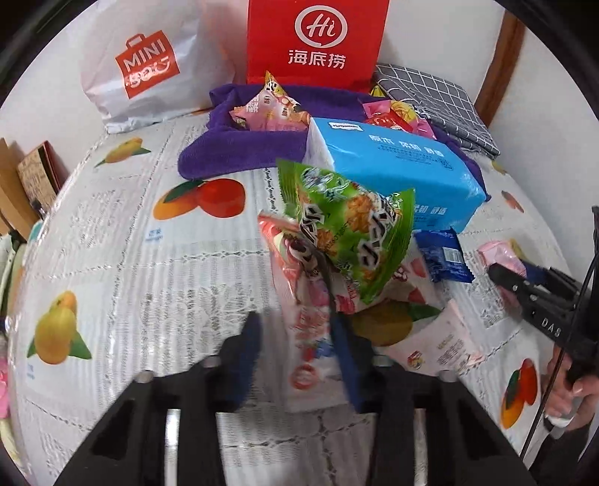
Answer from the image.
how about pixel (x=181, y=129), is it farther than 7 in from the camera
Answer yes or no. yes
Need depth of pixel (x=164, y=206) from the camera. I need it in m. 0.172 m
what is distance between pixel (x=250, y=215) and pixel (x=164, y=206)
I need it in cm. 7.9 cm
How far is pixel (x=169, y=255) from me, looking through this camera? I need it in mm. 147 mm
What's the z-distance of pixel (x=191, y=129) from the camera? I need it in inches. 9.9 in
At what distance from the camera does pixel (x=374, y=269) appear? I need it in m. 0.114 m
